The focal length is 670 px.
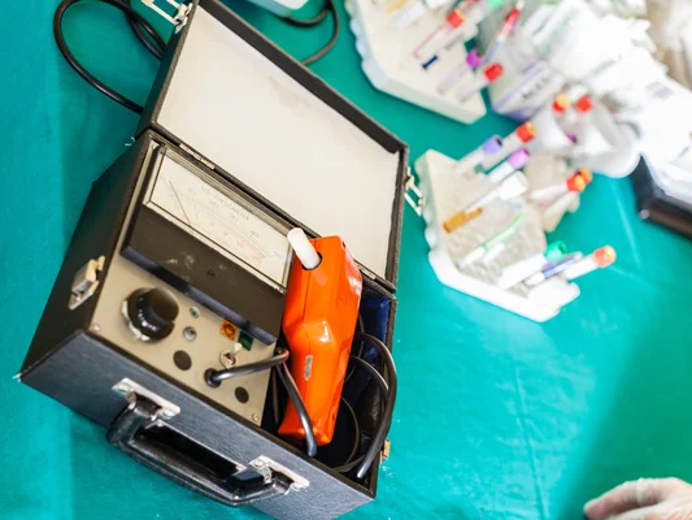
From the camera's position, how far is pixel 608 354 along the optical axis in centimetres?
139

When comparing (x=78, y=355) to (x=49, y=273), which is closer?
(x=78, y=355)

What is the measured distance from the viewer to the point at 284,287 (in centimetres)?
73

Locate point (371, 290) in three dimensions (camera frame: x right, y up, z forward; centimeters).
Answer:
(3, -4, 86)

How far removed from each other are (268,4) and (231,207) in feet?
1.78

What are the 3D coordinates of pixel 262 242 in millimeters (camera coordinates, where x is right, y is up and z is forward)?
(-93, 20, 745)

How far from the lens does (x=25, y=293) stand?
0.72 m

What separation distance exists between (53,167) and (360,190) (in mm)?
415

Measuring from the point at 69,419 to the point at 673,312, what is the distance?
1.37 metres

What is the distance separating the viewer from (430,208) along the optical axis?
4.05 ft

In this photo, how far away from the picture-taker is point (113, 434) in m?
0.65

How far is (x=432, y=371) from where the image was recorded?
110cm

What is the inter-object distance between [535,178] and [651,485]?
620 millimetres

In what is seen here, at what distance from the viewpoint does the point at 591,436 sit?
1242 mm

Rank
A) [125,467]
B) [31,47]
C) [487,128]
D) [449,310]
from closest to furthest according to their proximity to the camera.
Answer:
1. [125,467]
2. [31,47]
3. [449,310]
4. [487,128]

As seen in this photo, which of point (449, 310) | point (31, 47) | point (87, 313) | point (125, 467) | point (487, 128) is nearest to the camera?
point (87, 313)

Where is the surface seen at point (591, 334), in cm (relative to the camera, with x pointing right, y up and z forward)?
(51, -16, 140)

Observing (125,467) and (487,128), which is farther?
(487,128)

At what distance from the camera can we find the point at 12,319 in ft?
2.32

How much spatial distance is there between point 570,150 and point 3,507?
4.00ft

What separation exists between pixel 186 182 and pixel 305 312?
186 mm

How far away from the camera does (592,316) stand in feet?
4.68

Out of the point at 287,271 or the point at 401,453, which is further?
the point at 401,453
